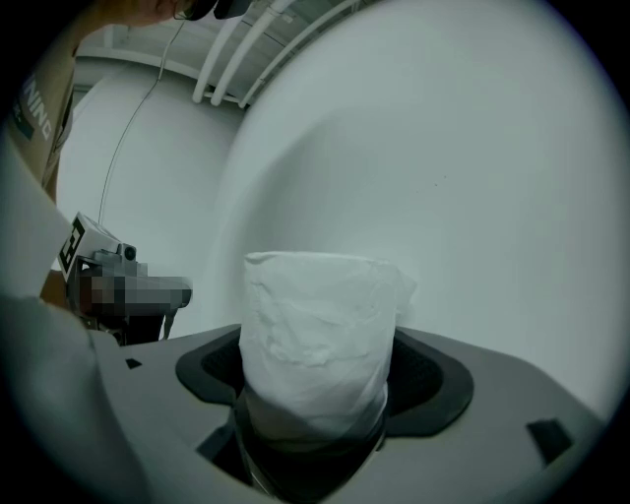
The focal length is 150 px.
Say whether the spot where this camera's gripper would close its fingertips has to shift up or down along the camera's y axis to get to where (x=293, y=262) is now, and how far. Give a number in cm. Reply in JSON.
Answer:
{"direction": "up", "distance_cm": 4.7}

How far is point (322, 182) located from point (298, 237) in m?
0.081

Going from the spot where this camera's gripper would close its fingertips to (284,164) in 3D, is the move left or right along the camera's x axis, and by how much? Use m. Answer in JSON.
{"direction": "left", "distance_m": 0.054}

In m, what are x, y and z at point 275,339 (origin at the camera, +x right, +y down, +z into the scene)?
(-0.021, 0.046, 0.069)

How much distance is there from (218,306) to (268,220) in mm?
439

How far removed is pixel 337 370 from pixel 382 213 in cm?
12.5

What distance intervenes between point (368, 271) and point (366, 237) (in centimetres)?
6.5

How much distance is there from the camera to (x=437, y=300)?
0.285 feet

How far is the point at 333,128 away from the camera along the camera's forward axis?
186mm

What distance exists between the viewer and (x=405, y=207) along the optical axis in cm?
11.2

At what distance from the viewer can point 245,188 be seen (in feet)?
1.359

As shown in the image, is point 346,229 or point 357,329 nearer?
point 357,329

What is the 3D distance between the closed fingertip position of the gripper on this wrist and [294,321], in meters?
0.041

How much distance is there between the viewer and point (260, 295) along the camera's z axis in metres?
0.073

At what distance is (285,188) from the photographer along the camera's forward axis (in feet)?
0.813

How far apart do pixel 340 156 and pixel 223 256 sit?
496 millimetres

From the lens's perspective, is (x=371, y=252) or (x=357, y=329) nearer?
(x=357, y=329)

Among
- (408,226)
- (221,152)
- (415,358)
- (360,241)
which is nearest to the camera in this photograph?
(415,358)

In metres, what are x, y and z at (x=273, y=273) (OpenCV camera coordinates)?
(-0.022, 0.012, 0.075)

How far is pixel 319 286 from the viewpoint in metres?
0.074

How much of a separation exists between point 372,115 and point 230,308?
0.521 metres

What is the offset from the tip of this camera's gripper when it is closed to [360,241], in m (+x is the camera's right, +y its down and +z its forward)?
(0.050, -0.061, 0.032)

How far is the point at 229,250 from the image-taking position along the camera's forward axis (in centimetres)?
43.6

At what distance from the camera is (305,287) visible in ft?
0.241

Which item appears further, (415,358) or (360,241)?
(360,241)

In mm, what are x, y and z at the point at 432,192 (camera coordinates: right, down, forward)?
(93, -46, 97)

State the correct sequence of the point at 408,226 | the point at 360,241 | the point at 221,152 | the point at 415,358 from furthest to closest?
the point at 221,152
the point at 360,241
the point at 408,226
the point at 415,358
